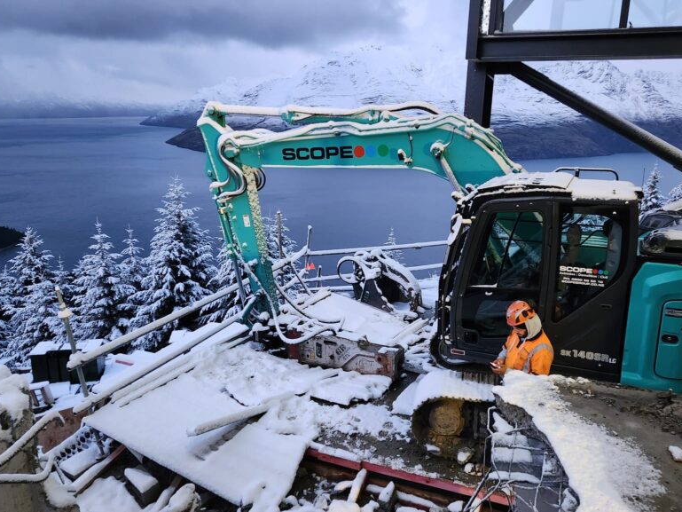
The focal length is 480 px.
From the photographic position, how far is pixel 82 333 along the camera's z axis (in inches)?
995

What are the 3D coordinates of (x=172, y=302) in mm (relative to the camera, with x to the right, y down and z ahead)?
(-8259, 2286, 24558)

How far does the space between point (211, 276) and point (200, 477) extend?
22.5m

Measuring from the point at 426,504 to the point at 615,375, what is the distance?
2.09 meters

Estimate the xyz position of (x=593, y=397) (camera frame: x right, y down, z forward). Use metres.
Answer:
(1.75, 0.98, 3.15)

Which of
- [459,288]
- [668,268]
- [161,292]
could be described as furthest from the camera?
[161,292]

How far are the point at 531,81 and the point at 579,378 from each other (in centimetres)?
661

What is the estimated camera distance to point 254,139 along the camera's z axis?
6574 millimetres

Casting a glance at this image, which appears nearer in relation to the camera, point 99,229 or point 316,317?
point 316,317

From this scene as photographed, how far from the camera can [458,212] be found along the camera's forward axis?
483 centimetres

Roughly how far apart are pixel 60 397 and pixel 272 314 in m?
6.30

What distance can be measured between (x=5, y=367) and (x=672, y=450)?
4.14 m

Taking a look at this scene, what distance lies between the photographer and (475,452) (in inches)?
179

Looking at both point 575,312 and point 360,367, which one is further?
point 360,367

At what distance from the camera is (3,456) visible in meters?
2.71

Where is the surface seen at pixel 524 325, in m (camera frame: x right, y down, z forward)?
(1.63, 0.61, 4.10)

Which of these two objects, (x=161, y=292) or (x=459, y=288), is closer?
(x=459, y=288)

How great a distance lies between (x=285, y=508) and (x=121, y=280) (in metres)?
24.2

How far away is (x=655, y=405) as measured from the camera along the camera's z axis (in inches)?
120

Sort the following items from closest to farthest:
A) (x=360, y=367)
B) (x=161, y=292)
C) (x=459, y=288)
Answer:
(x=459, y=288) → (x=360, y=367) → (x=161, y=292)

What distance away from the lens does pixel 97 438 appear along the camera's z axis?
529 centimetres

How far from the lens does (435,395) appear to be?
14.6ft

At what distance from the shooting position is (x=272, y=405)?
5472 millimetres
